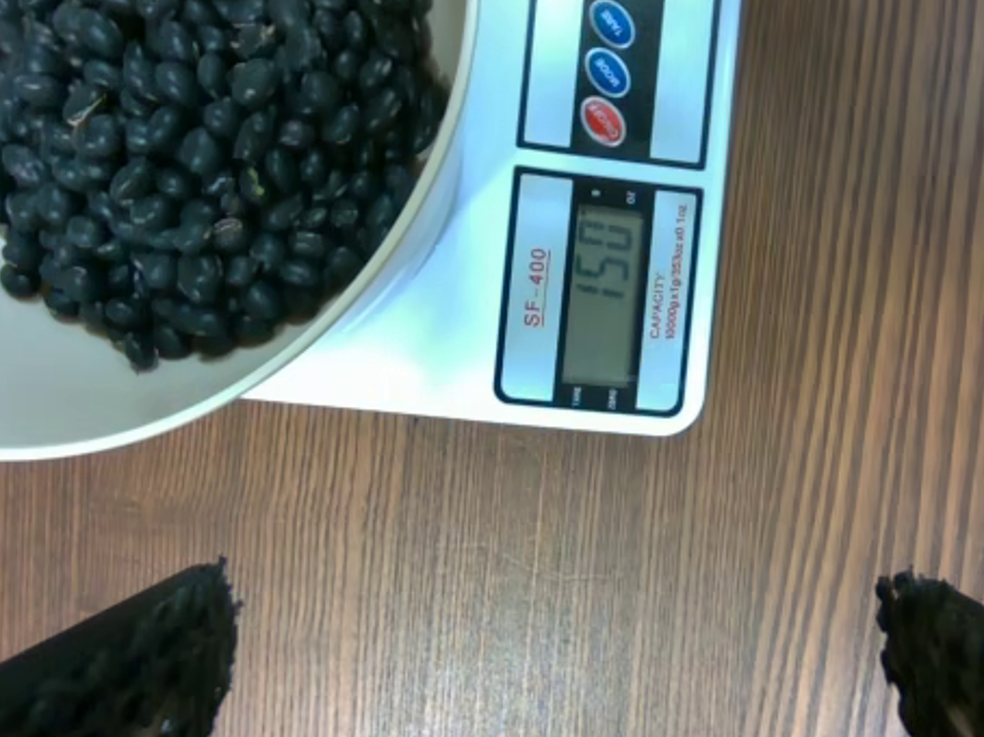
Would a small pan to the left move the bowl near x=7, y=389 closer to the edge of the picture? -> No
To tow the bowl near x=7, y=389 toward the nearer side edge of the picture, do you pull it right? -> No
